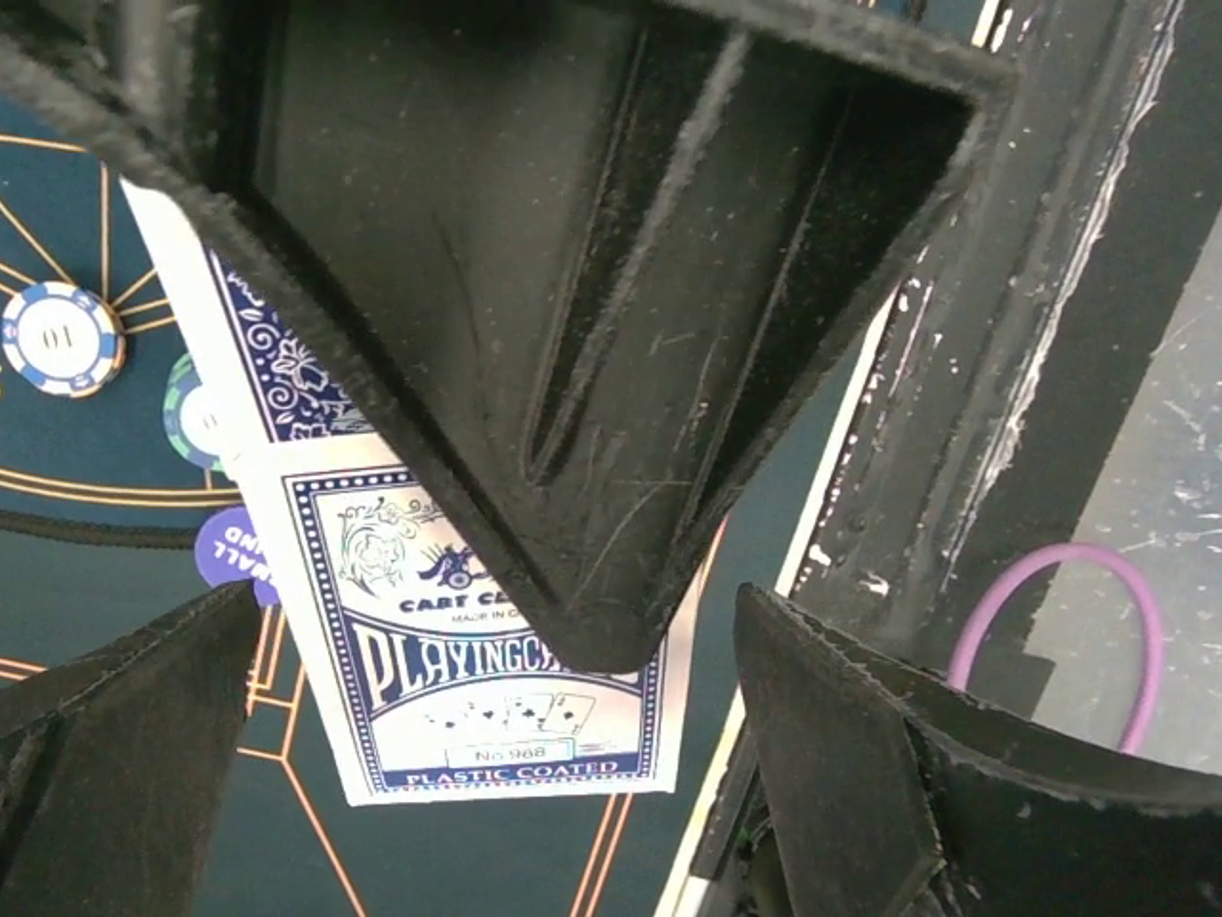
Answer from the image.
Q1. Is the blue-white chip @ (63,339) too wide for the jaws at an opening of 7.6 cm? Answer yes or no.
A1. No

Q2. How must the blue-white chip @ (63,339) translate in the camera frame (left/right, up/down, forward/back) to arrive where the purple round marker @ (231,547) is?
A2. Right by 4.8 cm, then down by 7.9 cm, then forward by 3.5 cm

